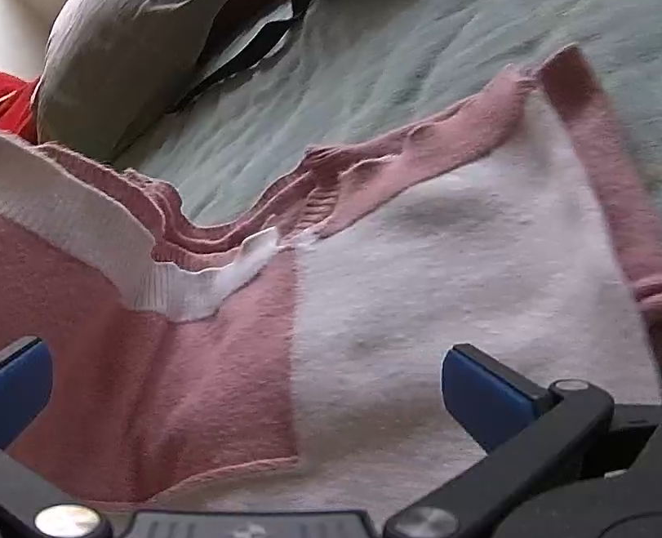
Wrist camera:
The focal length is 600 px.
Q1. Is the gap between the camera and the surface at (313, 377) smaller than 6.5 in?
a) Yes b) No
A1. b) No

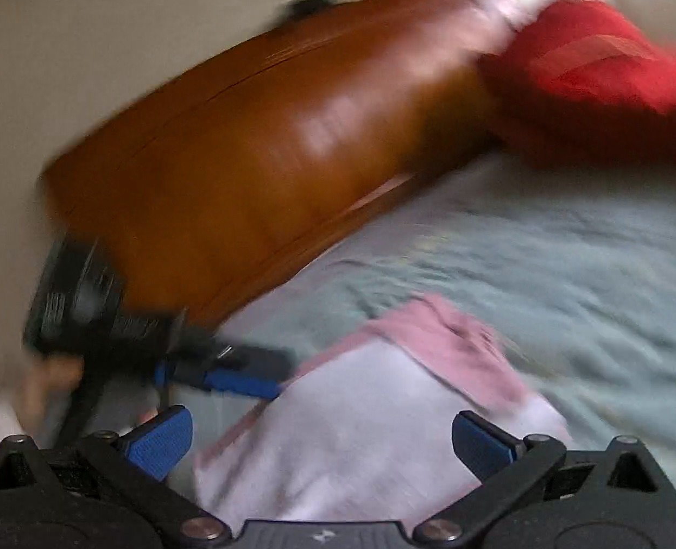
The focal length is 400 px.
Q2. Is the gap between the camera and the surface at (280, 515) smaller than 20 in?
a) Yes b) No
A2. a) Yes

